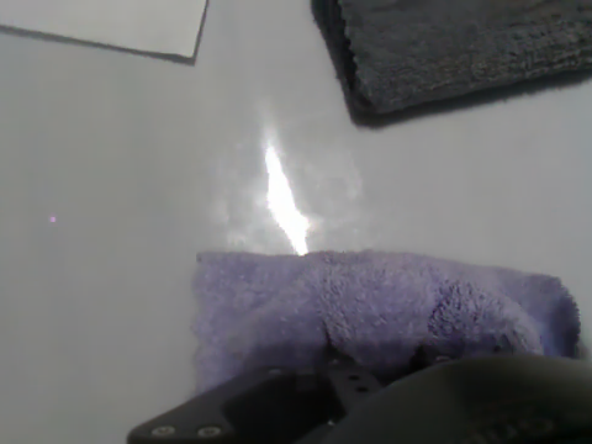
Which one is more in the foreground, the surface at x=421, y=274 or the surface at x=12, y=217? the surface at x=421, y=274
Measure the surface at x=421, y=274 to the surface at x=286, y=125, straight line. Answer in millimeters. 103 millimeters
Which of these two is further from the camera: the surface at x=21, y=406, the surface at x=349, y=281? the surface at x=21, y=406
Say the depth of the surface at x=101, y=215. Answer in millimeters. 239 millimeters
Give me the depth of the surface at x=286, y=125. Answer in millimeters. 241 millimeters
the depth at the surface at x=137, y=279, in millimeters? 237 millimeters
Work out how far the surface at x=101, y=215 is from the surface at x=21, y=406. Answer in millimeters. 88 millimeters
